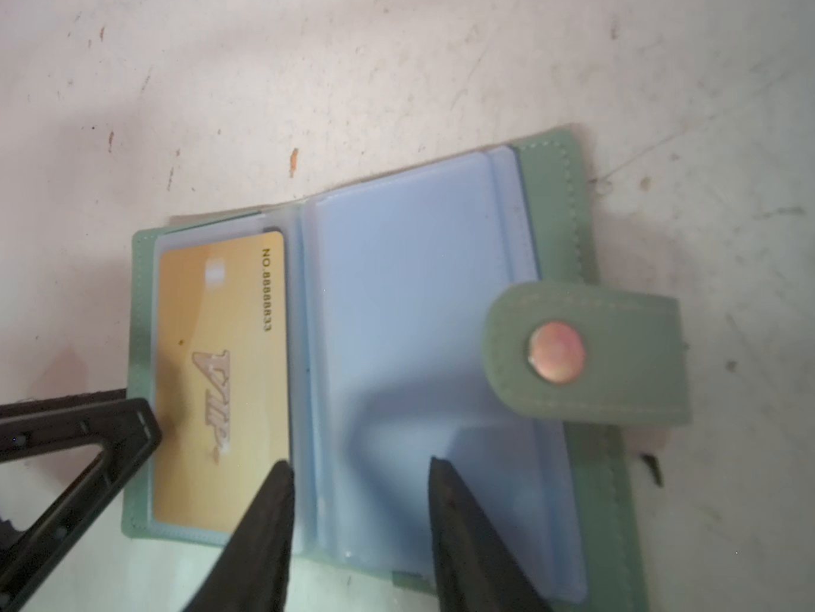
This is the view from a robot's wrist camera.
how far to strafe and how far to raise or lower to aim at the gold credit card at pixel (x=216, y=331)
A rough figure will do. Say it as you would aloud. Left forty-five millimetres / up five millimetres
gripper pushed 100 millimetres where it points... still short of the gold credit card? No
